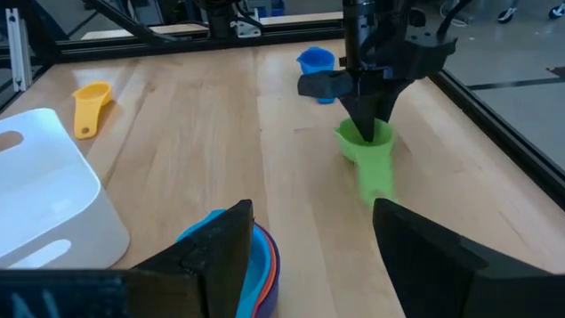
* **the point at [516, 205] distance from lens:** 297 millimeters.
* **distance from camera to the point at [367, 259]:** 262 millimeters.
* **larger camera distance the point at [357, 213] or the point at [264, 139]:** The point at [264, 139].
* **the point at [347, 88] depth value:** 294 millimeters.
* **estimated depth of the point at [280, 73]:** 535 millimeters.
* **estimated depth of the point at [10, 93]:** 523 millimeters.
